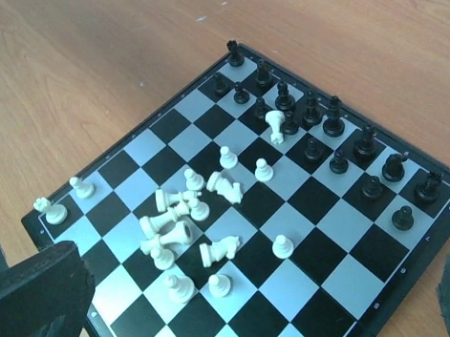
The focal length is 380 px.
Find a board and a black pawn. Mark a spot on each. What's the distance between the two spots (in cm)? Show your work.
Board: pixel (319, 303), depth ≈ 26.2 cm
Black pawn: pixel (402, 219), depth ≈ 27.6 cm
Gap across the image ≈ 8.5 cm
Depth gap = 27.6 - 26.2 = 1.4 cm
Distance = √(gap across the image² + depth gap²) = √(8.5² + 1.4²) = 8.6 cm
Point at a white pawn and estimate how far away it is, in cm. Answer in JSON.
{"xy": [264, 173], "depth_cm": 32.0}
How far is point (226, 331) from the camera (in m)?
0.261
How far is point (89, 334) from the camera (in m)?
0.274
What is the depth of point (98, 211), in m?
0.330
